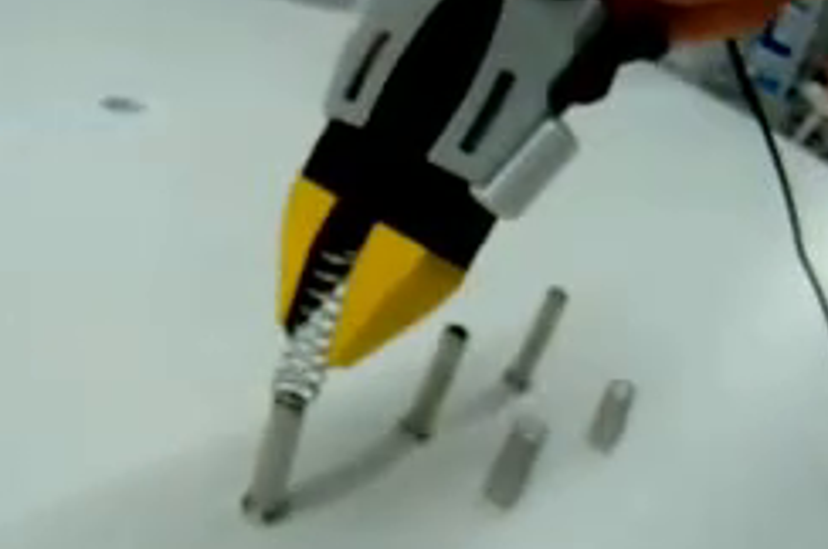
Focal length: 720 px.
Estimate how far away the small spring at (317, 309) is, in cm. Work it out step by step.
Actual span ≈ 4.9 cm
Edges: (294, 402), (331, 254)
Span in pixels = √((331 − 294)² + (402 − 254)²) = 153 px
Depth = focal length × actual span ÷ span in pixels = 720 × 4.9 ÷ 153 = 23.1 cm
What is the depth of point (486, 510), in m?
0.29
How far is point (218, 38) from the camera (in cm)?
78.8
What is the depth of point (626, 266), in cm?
53.3
